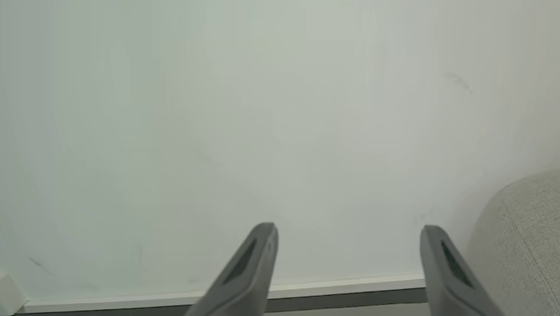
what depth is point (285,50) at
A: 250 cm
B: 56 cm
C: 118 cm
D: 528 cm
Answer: B
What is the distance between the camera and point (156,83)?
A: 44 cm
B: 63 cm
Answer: B
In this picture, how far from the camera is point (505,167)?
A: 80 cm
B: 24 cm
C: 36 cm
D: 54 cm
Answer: D
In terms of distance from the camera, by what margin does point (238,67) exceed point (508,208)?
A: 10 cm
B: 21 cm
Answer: B
